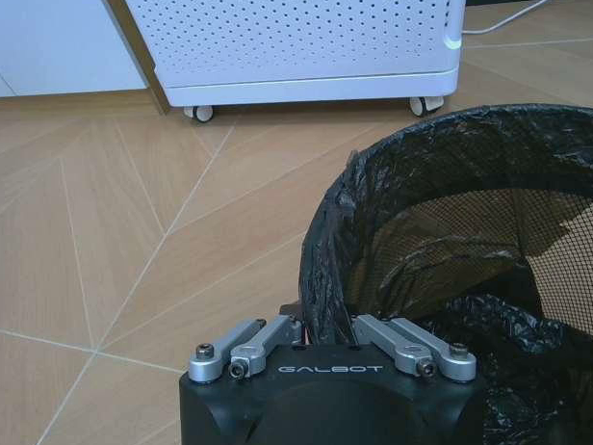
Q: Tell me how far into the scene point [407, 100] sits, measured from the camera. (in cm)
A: Its depth is about 71.3 cm.
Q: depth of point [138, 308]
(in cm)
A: Its depth is about 49.6 cm.
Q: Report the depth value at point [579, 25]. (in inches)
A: 30.5 in, roughly.
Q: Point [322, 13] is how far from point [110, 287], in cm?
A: Best guess: 51.0 cm.
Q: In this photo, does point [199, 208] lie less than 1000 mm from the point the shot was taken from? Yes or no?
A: Yes
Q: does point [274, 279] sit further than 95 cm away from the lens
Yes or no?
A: No
